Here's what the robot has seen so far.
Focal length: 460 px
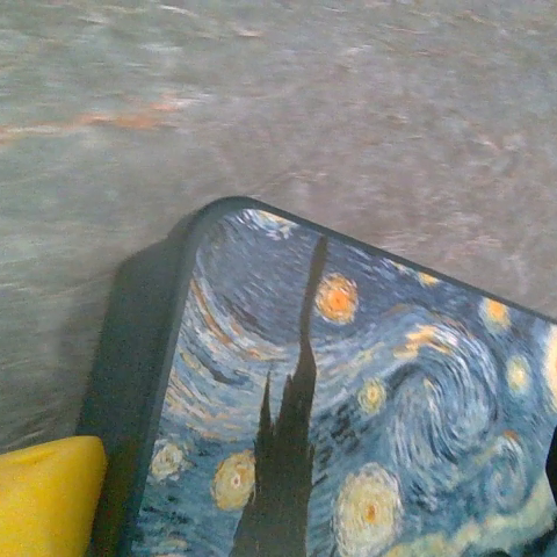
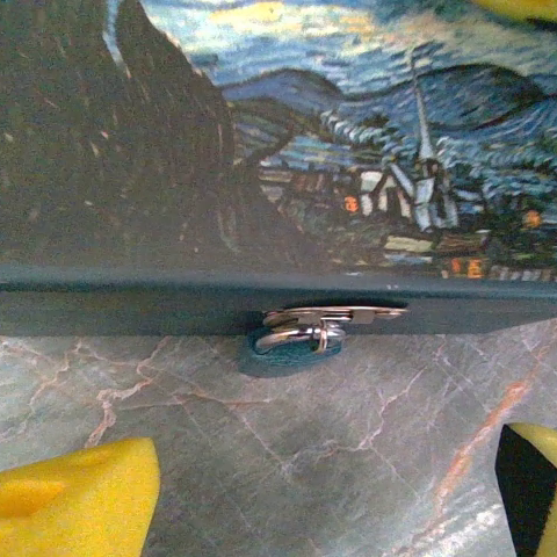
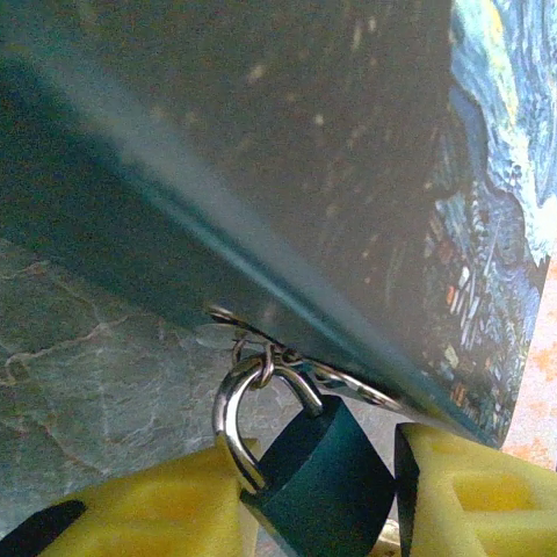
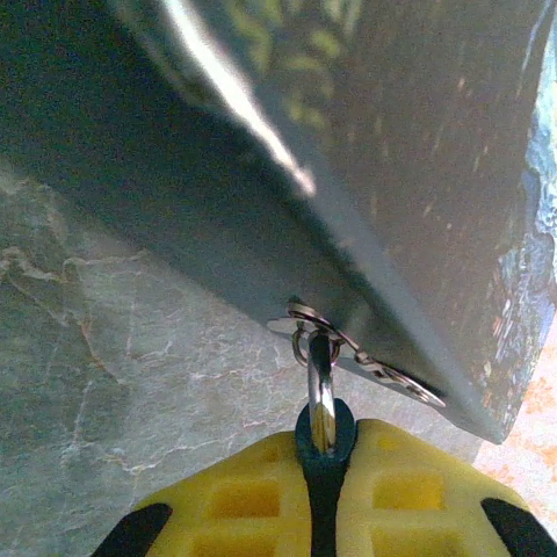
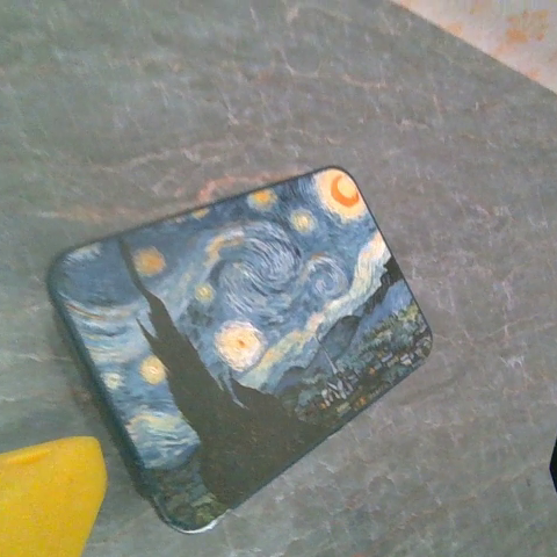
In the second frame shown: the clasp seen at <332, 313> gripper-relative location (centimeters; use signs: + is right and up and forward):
(+0.1, +2.7, +0.8)
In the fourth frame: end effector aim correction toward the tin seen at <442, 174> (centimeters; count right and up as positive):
(+1.5, +5.8)
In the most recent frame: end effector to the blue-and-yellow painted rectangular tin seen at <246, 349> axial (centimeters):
10.8
